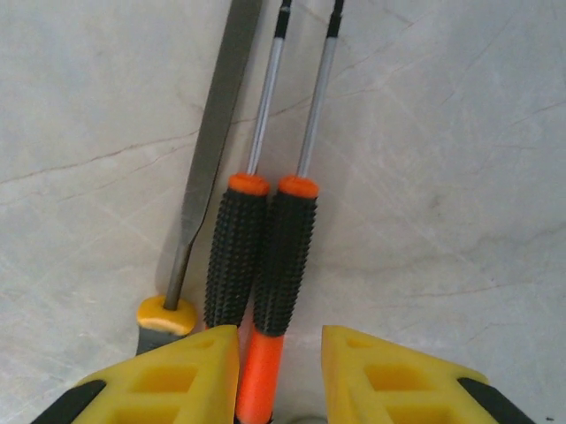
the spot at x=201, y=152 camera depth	0.096 m
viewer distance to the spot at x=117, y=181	0.099 m
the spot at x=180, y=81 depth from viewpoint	0.092 m
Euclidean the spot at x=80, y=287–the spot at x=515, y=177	0.137 m
